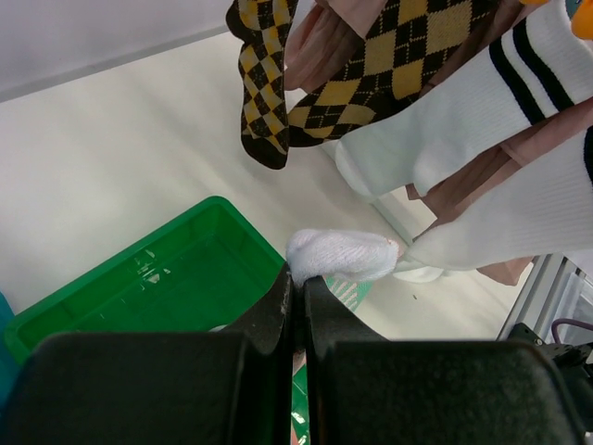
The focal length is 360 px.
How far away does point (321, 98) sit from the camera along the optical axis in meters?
0.396

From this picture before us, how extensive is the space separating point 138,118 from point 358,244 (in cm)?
49.4

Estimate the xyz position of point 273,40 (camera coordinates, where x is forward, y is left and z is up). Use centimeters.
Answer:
(34.5, 2.6, 17.6)

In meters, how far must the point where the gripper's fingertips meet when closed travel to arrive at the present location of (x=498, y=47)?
0.234

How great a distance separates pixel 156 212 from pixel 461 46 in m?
0.383

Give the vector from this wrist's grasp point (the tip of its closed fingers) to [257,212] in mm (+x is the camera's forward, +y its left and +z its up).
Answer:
(362, 61, 35)

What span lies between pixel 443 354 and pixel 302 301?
2.76 inches

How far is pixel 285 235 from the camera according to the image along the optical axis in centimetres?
50.9

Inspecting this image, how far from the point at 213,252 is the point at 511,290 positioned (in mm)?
477

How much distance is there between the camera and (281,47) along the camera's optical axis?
0.342 meters

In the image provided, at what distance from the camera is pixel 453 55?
0.981 ft

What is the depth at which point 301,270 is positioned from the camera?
128 millimetres

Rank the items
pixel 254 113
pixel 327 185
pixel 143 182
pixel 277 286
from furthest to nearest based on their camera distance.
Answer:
pixel 327 185
pixel 143 182
pixel 254 113
pixel 277 286

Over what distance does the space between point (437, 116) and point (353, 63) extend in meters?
0.106

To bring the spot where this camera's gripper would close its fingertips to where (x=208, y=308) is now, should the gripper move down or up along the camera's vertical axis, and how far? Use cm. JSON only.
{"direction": "down", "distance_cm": 8.0}

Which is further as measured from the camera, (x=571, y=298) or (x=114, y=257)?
(x=571, y=298)

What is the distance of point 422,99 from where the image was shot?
1.071 feet

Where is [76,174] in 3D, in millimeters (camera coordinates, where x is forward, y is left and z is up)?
(456, 285, 63)

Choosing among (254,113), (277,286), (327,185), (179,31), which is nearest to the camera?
(277,286)

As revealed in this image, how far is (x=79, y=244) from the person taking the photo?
0.416 meters

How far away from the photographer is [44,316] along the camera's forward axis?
0.339 meters

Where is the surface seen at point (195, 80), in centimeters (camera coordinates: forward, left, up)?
(59.8, 17.5, 23.8)

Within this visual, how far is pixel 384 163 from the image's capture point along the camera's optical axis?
0.394 metres

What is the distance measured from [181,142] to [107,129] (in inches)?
3.92

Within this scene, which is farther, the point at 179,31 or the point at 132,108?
the point at 179,31

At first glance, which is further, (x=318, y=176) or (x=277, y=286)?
(x=318, y=176)

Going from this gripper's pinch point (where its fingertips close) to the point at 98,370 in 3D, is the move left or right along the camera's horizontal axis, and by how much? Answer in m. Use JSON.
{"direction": "left", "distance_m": 0.017}
